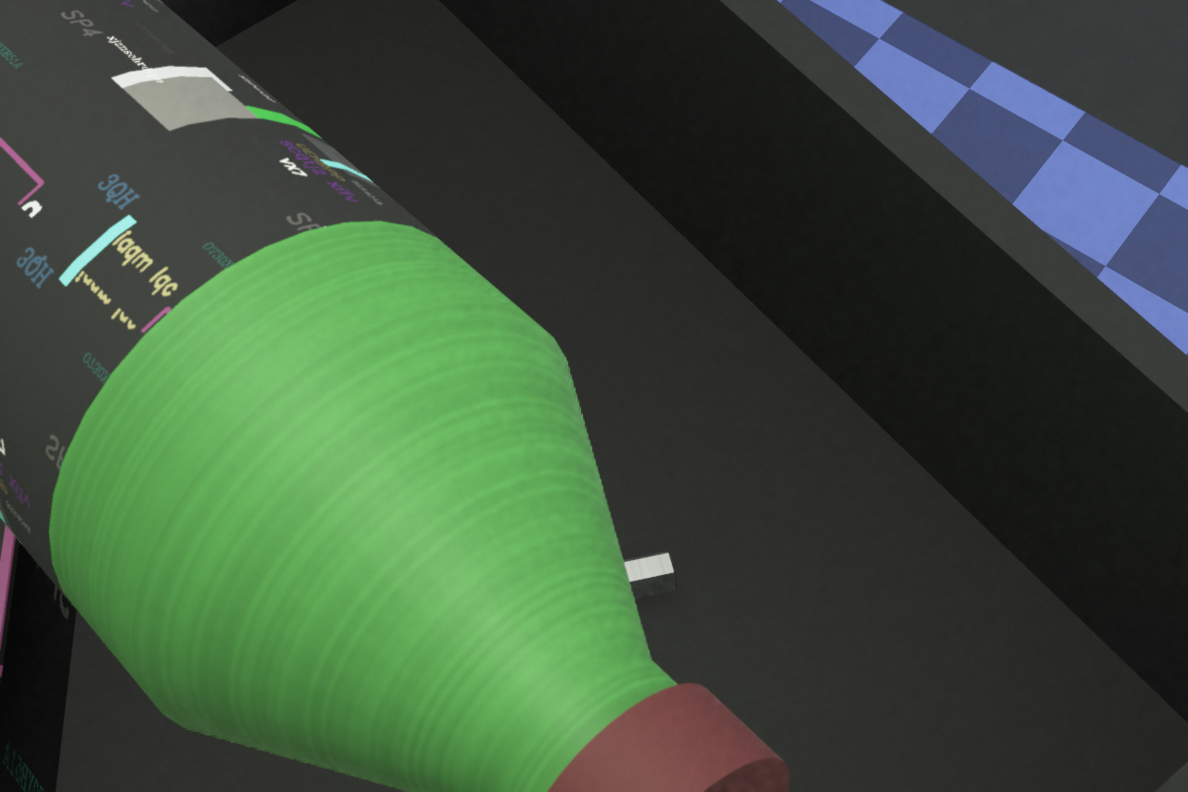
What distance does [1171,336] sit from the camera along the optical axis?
1.221 feet

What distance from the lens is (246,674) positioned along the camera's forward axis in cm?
21.8

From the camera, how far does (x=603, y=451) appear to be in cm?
35.3

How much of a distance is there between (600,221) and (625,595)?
167 millimetres

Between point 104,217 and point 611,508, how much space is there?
13.8cm

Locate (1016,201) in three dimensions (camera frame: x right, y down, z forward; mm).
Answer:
(89, -41, 389)

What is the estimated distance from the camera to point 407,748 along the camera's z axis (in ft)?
0.70

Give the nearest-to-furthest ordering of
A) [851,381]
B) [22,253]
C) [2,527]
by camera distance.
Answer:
[22,253] < [2,527] < [851,381]

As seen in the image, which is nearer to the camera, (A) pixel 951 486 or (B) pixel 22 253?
(B) pixel 22 253

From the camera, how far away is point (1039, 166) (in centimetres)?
39.3

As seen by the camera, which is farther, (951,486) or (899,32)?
(899,32)

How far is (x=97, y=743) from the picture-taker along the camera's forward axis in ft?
1.05

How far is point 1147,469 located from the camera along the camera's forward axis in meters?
0.29

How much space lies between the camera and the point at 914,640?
13.16 inches

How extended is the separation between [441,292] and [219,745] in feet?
0.42

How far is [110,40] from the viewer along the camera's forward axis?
10.11 inches

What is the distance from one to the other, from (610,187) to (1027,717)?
13.6 cm

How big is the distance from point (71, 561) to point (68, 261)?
3.7 centimetres

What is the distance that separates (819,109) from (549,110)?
3.84 inches

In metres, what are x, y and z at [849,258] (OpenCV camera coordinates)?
(0.045, -0.024, 0.330)

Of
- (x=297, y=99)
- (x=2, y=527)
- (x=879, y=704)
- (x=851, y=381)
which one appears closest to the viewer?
(x=2, y=527)

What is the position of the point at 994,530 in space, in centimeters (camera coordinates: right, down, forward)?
(7.4, 2.5, 34.4)

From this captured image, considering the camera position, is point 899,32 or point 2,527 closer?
point 2,527
